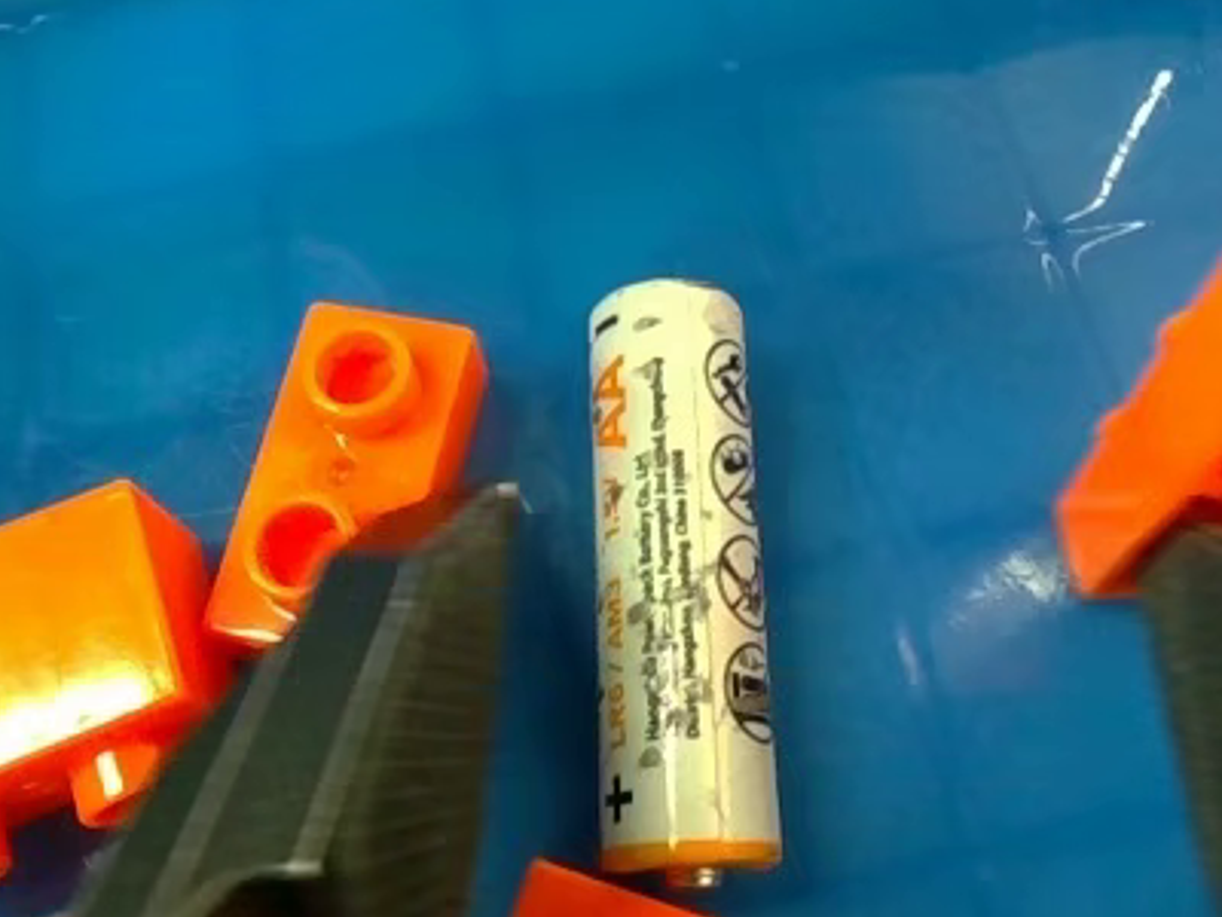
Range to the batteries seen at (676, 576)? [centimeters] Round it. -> 10
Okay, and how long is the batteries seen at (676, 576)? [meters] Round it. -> 0.05
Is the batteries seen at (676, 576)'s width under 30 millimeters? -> Yep
